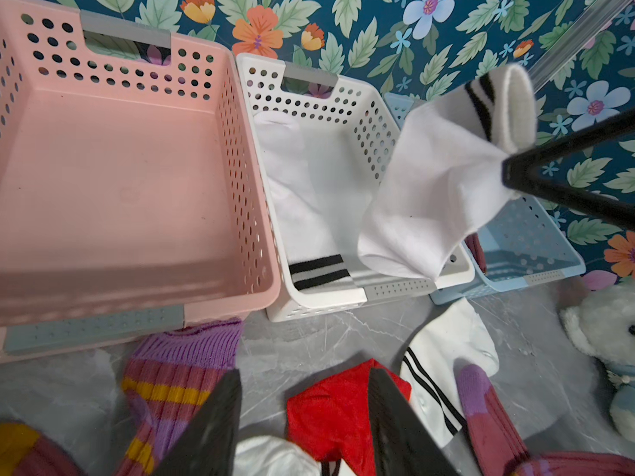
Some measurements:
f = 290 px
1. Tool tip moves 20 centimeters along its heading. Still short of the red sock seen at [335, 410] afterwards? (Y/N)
N
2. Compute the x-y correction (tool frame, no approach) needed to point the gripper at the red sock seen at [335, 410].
right by 2.2 centimeters, down by 15.2 centimeters
